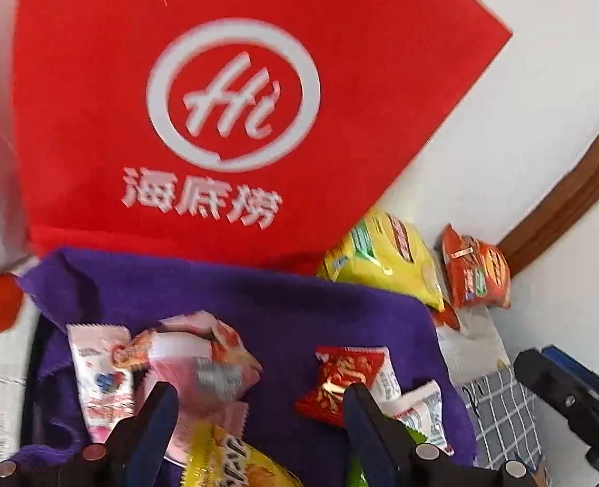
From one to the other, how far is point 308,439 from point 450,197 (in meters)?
0.364

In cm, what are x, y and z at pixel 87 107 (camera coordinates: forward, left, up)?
(12.1, 9.6, 7.1)

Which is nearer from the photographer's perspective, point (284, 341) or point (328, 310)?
point (284, 341)

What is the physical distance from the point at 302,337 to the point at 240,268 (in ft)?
0.242

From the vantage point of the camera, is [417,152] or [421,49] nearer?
[421,49]

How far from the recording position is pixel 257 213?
203 mm

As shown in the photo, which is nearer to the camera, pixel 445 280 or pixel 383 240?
pixel 383 240

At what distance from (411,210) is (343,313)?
0.697 feet

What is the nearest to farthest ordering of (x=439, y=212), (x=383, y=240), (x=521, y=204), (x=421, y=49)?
(x=421, y=49)
(x=383, y=240)
(x=439, y=212)
(x=521, y=204)

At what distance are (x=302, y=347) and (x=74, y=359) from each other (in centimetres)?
16.7

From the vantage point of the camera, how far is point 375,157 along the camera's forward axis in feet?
0.615

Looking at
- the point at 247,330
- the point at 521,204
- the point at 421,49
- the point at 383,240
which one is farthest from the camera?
the point at 521,204

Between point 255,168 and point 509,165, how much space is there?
399mm

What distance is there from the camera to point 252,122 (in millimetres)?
156

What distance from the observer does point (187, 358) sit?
0.432 feet

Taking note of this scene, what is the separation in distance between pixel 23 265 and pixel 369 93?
265mm

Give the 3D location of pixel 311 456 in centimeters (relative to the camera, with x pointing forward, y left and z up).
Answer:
(18.6, -1.2, -14.3)

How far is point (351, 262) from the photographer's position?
29.2 cm

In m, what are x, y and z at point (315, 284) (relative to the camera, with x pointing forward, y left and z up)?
(0.259, -0.013, -0.033)

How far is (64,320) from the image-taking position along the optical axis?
147 millimetres

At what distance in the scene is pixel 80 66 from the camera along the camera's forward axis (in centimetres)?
10.4

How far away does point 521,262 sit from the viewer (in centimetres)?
52.5

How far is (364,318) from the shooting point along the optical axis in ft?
0.925
